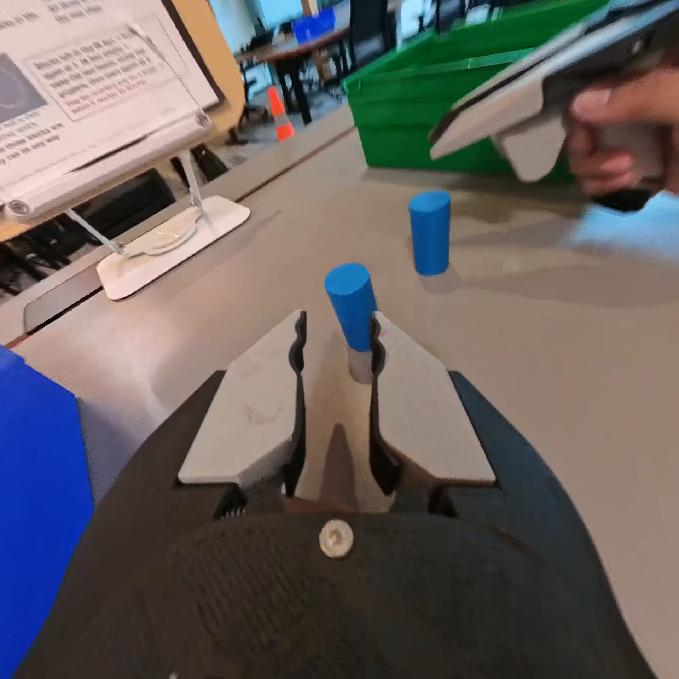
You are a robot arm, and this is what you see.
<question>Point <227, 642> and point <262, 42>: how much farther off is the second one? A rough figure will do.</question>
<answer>Around 3.28 m</answer>
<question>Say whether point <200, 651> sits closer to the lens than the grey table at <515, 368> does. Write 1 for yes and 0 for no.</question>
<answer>1</answer>
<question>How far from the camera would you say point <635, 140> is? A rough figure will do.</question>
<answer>Around 0.18 m</answer>
